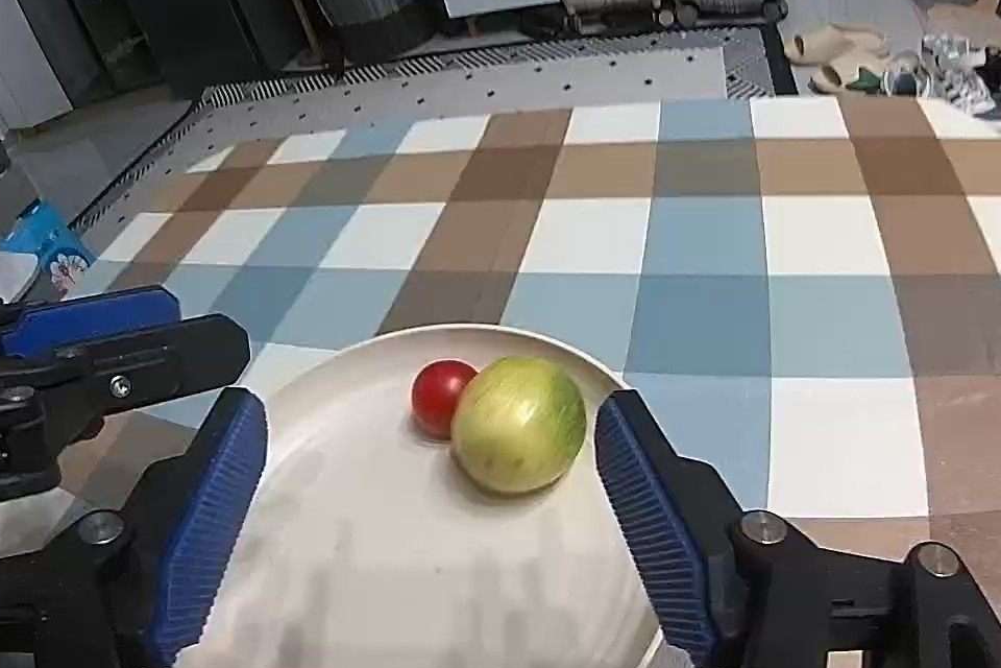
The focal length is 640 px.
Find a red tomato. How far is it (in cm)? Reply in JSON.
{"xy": [438, 385], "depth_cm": 24.9}
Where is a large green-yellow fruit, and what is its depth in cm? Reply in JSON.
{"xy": [518, 423], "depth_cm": 20.3}
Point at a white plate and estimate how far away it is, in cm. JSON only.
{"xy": [409, 635], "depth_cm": 19.6}
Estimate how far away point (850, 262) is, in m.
0.266
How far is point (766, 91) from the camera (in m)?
1.204
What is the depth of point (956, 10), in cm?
125.1
